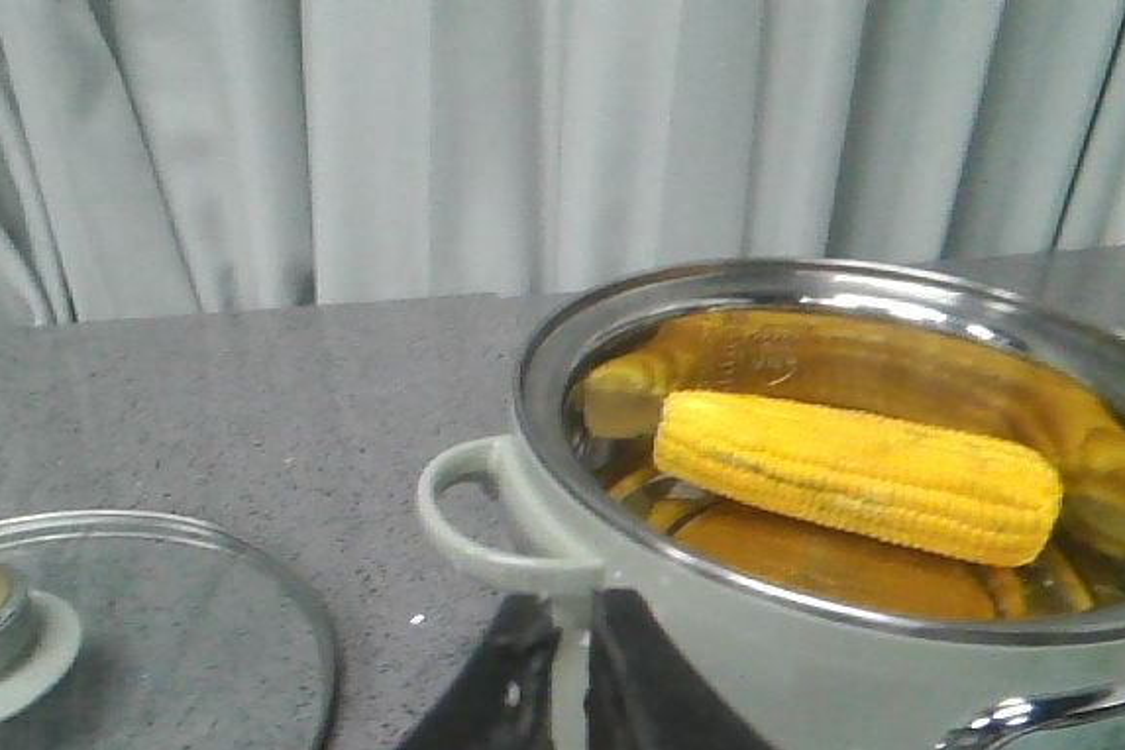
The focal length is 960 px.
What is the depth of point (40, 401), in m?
0.562
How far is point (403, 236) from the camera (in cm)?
67.4
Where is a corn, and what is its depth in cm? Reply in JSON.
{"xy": [931, 489], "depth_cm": 36.1}
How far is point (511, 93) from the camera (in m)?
0.652
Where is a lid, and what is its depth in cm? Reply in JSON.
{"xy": [124, 745], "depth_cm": 36.0}
